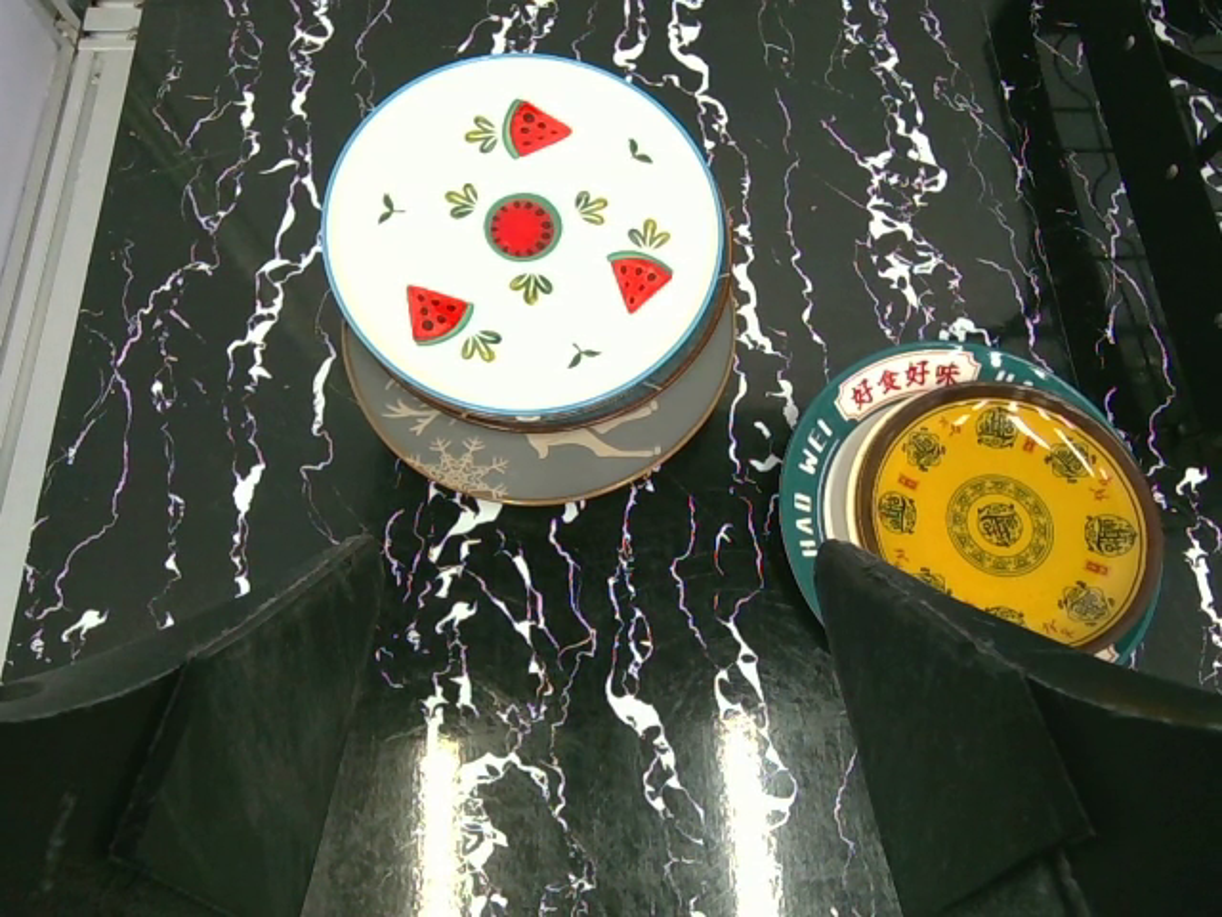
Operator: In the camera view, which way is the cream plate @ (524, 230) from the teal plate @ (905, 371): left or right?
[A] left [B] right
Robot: A
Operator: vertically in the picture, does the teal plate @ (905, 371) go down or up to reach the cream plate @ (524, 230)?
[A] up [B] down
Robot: A
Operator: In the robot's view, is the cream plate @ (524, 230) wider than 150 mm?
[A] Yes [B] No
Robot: A
